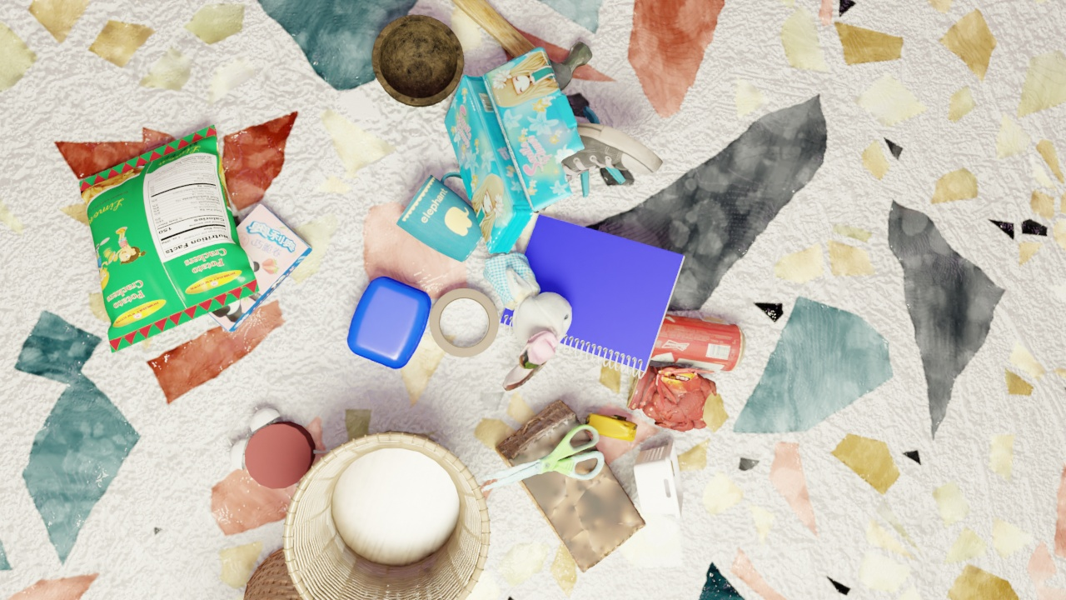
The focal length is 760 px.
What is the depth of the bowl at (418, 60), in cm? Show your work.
Endpoints: (371, 60), (464, 60)
True size ≈ 12.6 cm
Size in the image = 464 - 371 = 93 px
Distance = focal length × true size / size in the image = 760 × 12.6 / 93 = 103.0 cm
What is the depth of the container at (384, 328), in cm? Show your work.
Endpoints: (404, 283), (373, 361)
True size ≈ 11.1 cm
Size in the image = √((404 - 373)² + (361 - 283)²) = 84 px
Distance = focal length × true size / size in the image = 760 × 11.1 / 84 = 100.4 cm
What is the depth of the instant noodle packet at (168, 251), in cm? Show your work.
Endpoints: (139, 155), (185, 322)
True size ≈ 21.8 cm
Size in the image = √((185 - 139)² + (322 - 155)²) = 173 px
Distance = focal length × true size / size in the image = 760 × 21.8 / 173 = 95.8 cm
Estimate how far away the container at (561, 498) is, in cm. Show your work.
Endpoints: (527, 421), (616, 548)
True size ≈ 20.5 cm
Size in the image = √((616 - 527)² + (548 - 421)²) = 155 px
Distance = focal length × true size / size in the image = 760 × 20.5 / 155 = 100.5 cm
